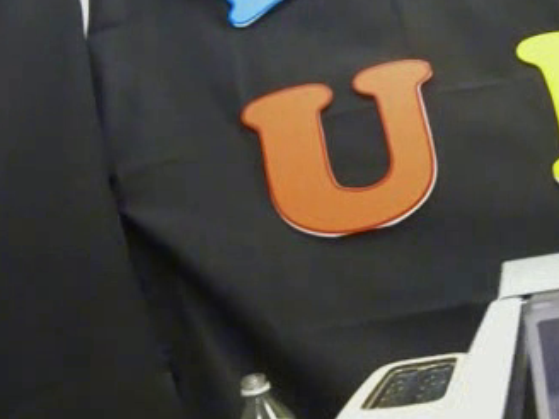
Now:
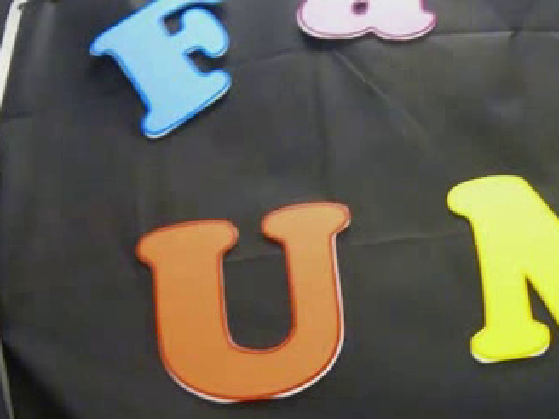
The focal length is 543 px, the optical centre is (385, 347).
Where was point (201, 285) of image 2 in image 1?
[304, 138]
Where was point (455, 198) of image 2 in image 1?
[524, 50]
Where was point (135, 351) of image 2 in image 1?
[248, 203]
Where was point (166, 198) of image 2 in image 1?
[261, 75]
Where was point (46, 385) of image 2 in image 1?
[167, 245]
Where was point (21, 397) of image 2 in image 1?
[142, 261]
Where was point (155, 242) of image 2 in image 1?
[258, 109]
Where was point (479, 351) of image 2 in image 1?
out of view
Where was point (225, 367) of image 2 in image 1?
[333, 204]
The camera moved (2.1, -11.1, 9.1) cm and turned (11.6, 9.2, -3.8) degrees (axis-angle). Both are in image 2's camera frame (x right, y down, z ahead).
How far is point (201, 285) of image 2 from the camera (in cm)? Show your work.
Match in image 1: (304, 138)
Lens distortion: too large to triangulate
Depth by eye ≈ 69.7 cm
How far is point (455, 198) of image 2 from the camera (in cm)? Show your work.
Match in image 1: (524, 50)
Lens distortion: too large to triangulate
Depth by eye ≈ 71.6 cm
